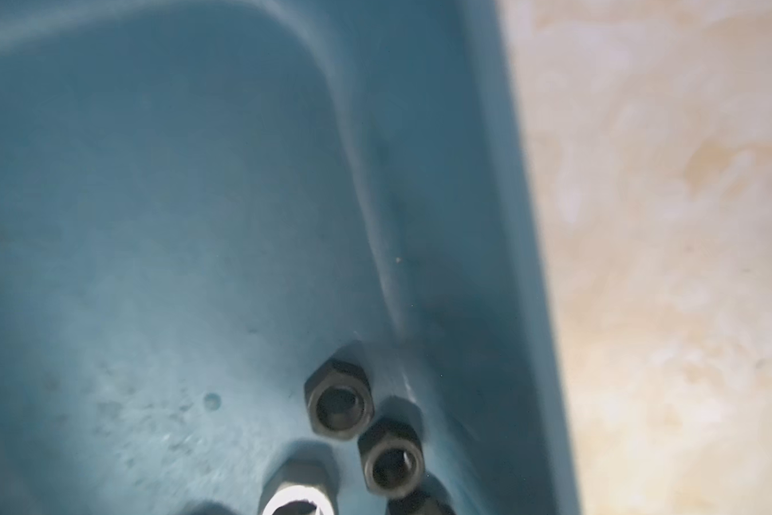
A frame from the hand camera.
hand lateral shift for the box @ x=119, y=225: left 7 cm
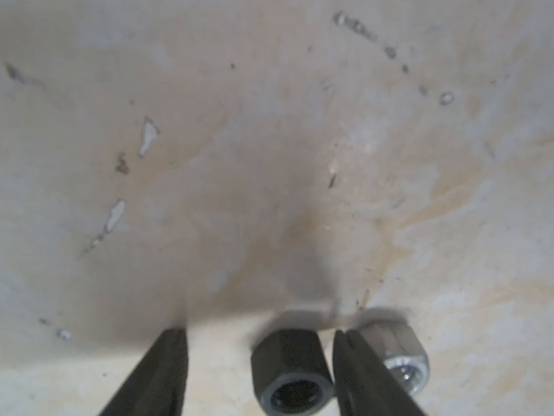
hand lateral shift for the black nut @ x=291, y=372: right 1 cm
